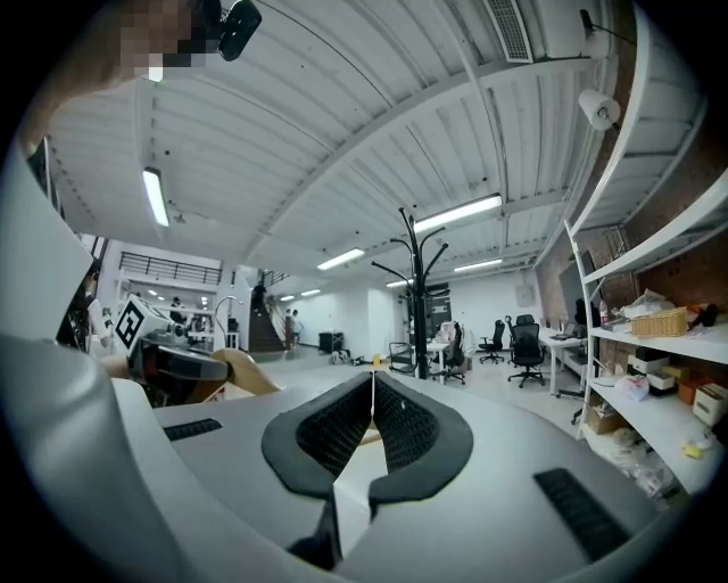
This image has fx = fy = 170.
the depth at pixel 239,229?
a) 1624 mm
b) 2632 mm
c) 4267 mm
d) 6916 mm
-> b
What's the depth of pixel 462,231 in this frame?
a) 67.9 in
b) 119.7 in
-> b
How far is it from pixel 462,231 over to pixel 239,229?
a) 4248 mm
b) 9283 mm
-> a
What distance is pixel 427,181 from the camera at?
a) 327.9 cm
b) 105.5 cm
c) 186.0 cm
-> c
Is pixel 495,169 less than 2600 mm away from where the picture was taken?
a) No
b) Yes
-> b
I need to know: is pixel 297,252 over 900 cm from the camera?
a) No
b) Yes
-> a
